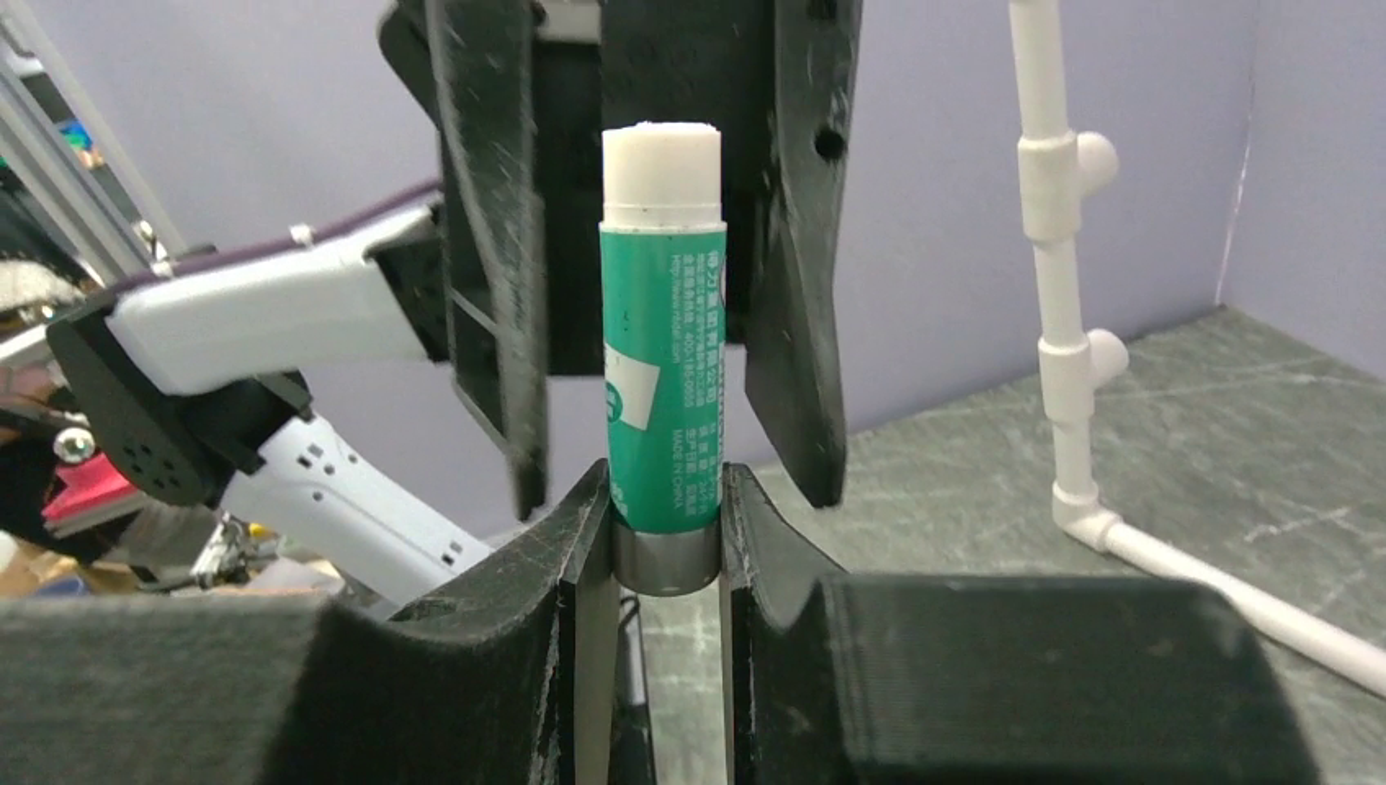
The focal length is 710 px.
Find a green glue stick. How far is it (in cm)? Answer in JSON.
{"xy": [661, 156], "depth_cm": 9.9}
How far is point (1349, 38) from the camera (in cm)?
59.1
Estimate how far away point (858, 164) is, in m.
0.663
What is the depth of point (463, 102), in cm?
14.5
